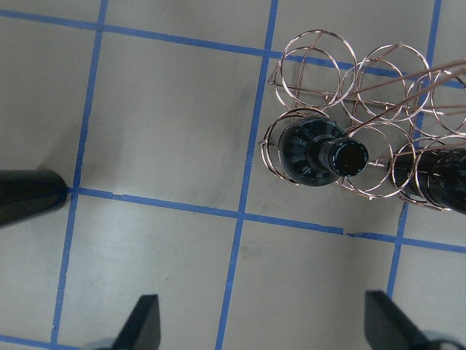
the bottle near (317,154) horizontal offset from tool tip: Right by 0.060 m
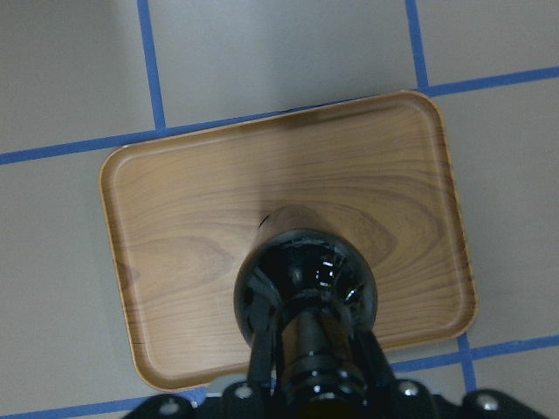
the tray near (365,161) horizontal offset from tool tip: Right by 0.064 m
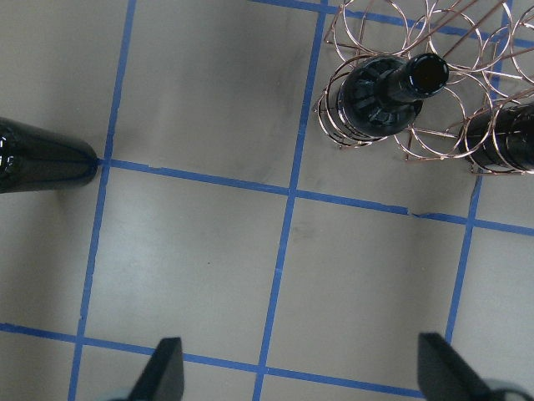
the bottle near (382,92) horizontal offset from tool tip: Right by 0.079 m
